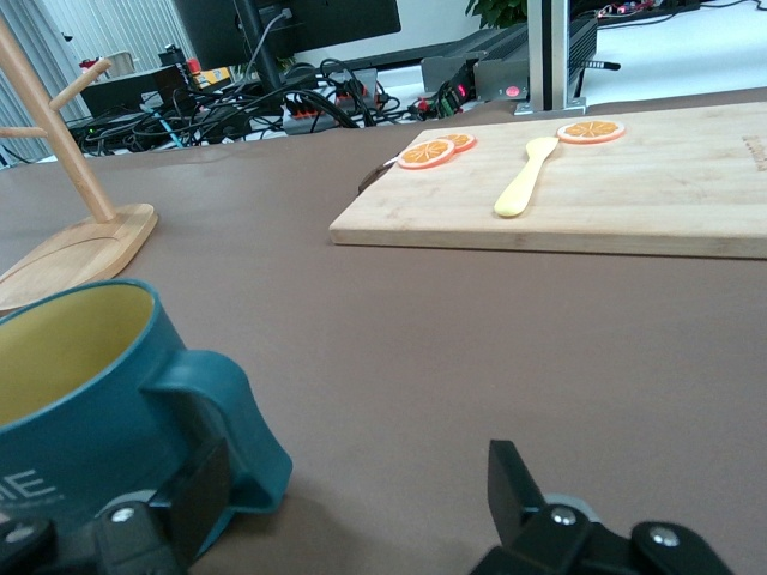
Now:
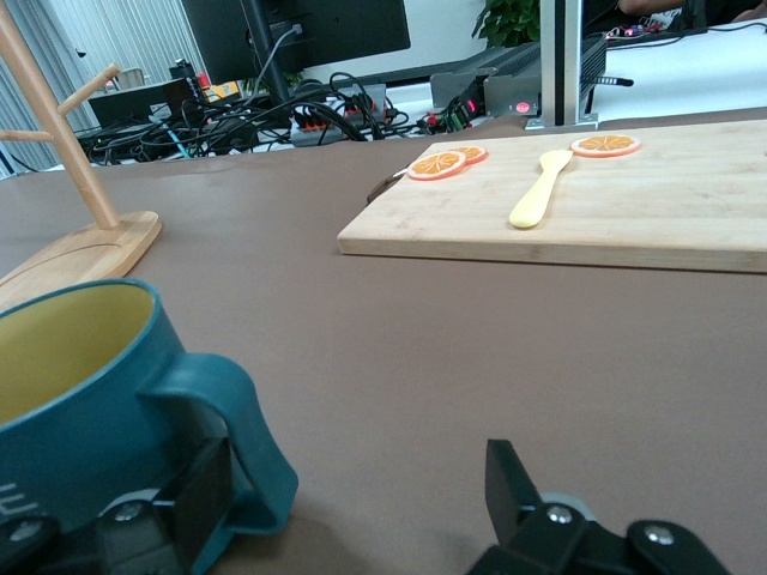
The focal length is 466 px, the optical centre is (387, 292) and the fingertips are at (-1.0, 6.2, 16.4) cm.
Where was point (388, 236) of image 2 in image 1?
[378, 226]
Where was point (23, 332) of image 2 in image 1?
[33, 331]
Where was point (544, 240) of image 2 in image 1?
[528, 228]
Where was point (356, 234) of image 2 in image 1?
[347, 224]
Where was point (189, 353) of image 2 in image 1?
[189, 350]
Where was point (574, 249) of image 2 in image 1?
[556, 237]
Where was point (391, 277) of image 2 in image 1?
[381, 266]
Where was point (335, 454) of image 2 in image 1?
[328, 438]
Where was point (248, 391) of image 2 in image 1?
[243, 384]
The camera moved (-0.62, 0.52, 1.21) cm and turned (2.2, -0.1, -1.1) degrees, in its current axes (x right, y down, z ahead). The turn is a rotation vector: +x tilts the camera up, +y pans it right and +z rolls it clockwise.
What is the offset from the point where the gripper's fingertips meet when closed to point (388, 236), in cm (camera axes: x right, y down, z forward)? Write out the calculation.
In image 1: (378, 226)
Lens distortion: small
Without the rotation = (378, 226) rotated by (-2.2, 0.1, 1.1) degrees = (380, 244)
Parallax in x = 380 - 388 = -8 px, too small to triangulate
Depth by eye ~ 35.4 cm
Right of the camera = (x - centre x) * depth / focal length = (388 - 387) * 35.4 / 466 = 0.1 cm
Down from the camera = (y - centre y) * depth / focal length = (236 - 292) * 35.4 / 466 = -4.3 cm
Offset = (right, down, depth) - fingertips = (0.1, -4.3, 35.4) - (-1.0, 6.2, 16.4) = (1.1, -10.5, 19.0) cm
Between the fingers? no
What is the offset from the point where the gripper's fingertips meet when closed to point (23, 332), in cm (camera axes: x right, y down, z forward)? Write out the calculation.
In image 1: (33, 331)
Lens distortion: small
Without the rotation = (33, 331) rotated by (-2.2, 0.1, 1.1) degrees = (32, 342)
Parallax in y = 342 - 332 = 10 px
Pixels from centre = 342 - 292 = 50 px
Depth = (focal length * move down - pixels from centre * move ahead) / parallax = (466 * 0.52 - 50 * 1.21) / 10 = (242.32 - 60.5) / 10 = 181.82 / 10 = 18.2 cm
Right of the camera ~ -14.4 cm
Down from the camera ~ 1.6 cm
Offset = (right, down, depth) - fingertips = (-14.4, 1.6, 18.2) - (-1.0, 6.2, 16.4) = (-13.4, -4.6, 1.8) cm
Between the fingers? no
